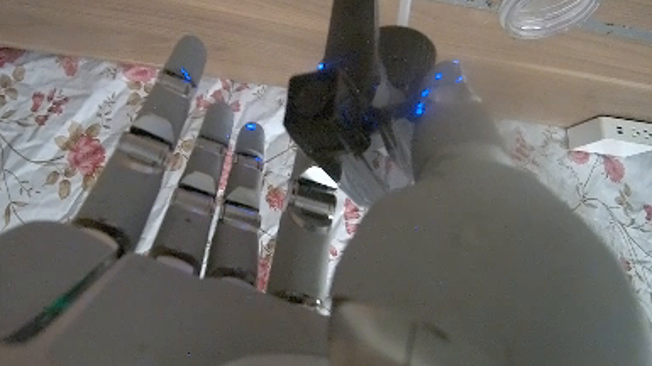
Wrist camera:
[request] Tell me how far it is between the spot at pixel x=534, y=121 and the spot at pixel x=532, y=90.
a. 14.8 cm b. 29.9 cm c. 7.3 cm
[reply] a
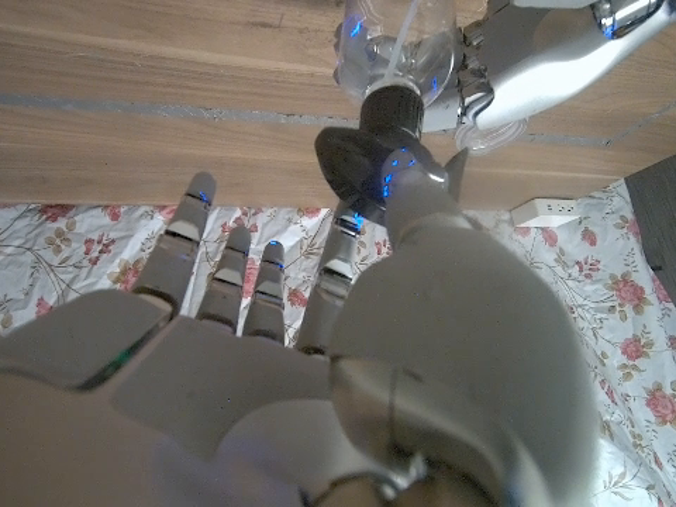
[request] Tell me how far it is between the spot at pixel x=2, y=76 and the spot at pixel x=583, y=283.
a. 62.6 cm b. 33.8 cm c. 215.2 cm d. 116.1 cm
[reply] d
